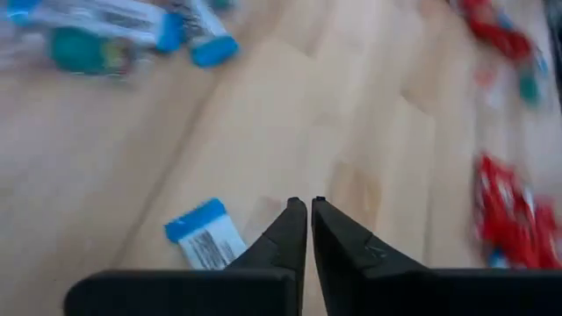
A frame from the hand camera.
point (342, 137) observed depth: 8.7 inches
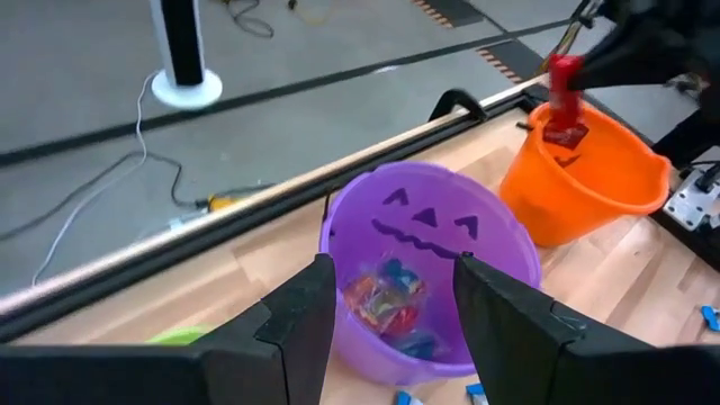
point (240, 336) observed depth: 2.4 inches
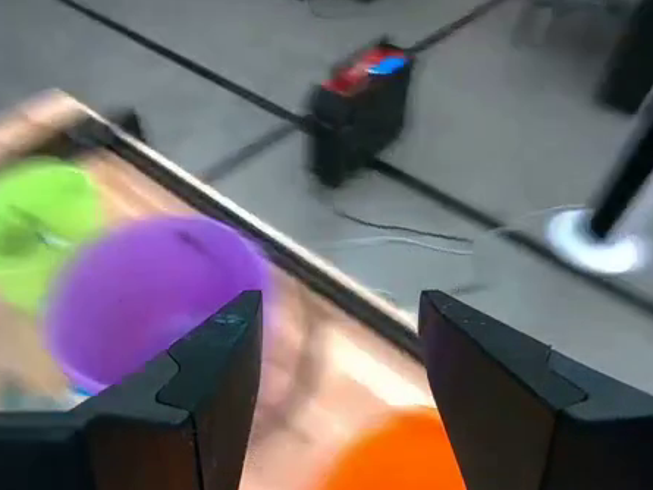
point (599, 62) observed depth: 103.2 inches
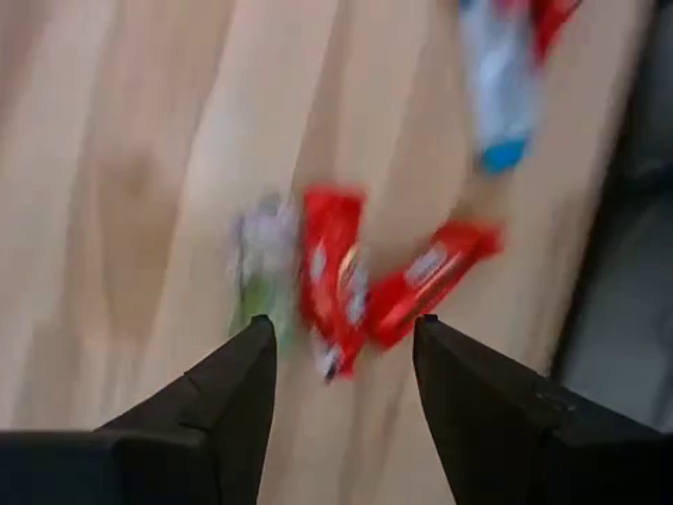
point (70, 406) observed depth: 7.0 inches
